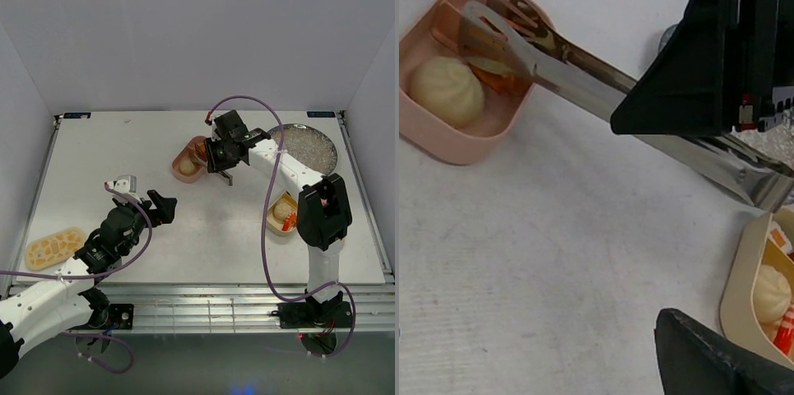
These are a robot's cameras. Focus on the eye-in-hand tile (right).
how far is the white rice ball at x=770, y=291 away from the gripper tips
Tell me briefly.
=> Right now, the white rice ball at x=770, y=291 is 0.382m from the gripper tips.
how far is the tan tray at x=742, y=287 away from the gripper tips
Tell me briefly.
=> Right now, the tan tray at x=742, y=287 is 0.358m from the gripper tips.
